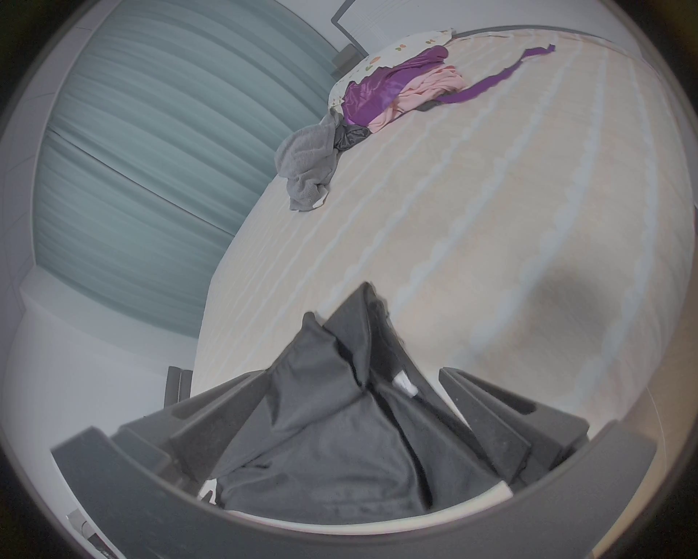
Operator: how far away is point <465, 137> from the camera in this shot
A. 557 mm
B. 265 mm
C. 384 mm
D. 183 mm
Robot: D.
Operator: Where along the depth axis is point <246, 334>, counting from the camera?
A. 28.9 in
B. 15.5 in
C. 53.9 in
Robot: B.
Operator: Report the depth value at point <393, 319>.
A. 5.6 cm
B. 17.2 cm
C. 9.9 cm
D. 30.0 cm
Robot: B.
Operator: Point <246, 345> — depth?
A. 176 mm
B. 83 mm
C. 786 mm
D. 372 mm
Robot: D.
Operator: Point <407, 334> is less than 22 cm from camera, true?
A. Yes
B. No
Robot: A.
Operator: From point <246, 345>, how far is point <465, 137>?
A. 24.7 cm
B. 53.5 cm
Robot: B.
